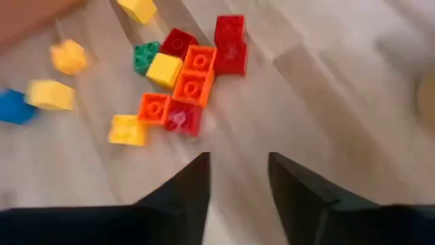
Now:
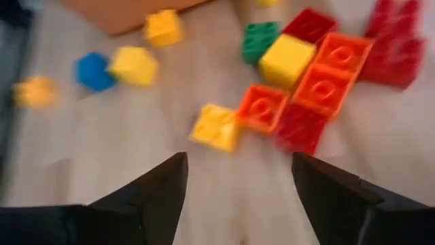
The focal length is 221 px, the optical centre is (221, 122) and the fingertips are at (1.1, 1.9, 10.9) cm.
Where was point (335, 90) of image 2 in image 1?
[198, 86]
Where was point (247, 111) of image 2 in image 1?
[145, 114]
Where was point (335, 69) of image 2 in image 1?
[197, 71]
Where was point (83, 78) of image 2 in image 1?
[4, 115]
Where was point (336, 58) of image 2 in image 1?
[196, 63]
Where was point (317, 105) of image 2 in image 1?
[189, 99]
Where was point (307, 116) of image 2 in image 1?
[185, 108]
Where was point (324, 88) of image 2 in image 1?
[191, 86]
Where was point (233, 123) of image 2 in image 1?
[137, 124]
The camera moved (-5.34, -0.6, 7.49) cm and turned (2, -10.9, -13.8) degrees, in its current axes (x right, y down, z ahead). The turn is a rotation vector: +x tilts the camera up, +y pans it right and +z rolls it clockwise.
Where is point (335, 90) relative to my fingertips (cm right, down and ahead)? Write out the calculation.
Match in image 1: (198, 86)
Lens distortion: small
With the camera's turn undone = (198, 86) rotated by (-2, 10.9, 13.8) degrees = (248, 94)
Disparity in x = 248 - 335 = -87 px
Pixels from centre = 248 - 221 = 27 px
Depth = (focal length * move right - pixels from centre * move ahead) / disparity = (221 * (-5.34) - 27 * 7.49) / (-87) = (-1180.14 - 202.23) / (-87) = -1382.37 / (-87) = 15.9 cm
Right of the camera = (x - centre x) * depth / focal length = (335 - 221) * 15.9 / 221 = 8.2 cm
Down from the camera = (y - centre y) * depth / focal length = (90 - 122) * 15.9 / 221 = -2.3 cm
From the fingertips = (right, down, depth) - fingertips = (8.2, -2.3, 15.9) - (1.1, 1.9, 10.9) = (7.1, -4.2, 5.0) cm
Between the fingers? no
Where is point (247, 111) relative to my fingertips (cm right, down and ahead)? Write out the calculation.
Match in image 1: (145, 114)
Lens distortion: small
With the camera's turn undone = (145, 114) rotated by (-2, 10.9, 13.8) degrees = (192, 110)
Disparity in x = 192 - 247 = -55 px
Pixels from centre = 192 - 221 = -29 px
Depth = (focal length * move right - pixels from centre * move ahead) / disparity = (221 * (-5.34) - (-29) * 7.49) / (-55) = (-1180.14 - (-217.21)) / (-55) = -962.93 / (-55) = 17.5 cm
Right of the camera = (x - centre x) * depth / focal length = (247 - 221) * 17.5 / 221 = 2.1 cm
Down from the camera = (y - centre y) * depth / focal length = (111 - 122) * 17.5 / 221 = -0.9 cm
From the fingertips = (right, down, depth) - fingertips = (2.1, -0.9, 17.5) - (1.1, 1.9, 10.9) = (1.0, -2.8, 6.6) cm
Between the fingers? no
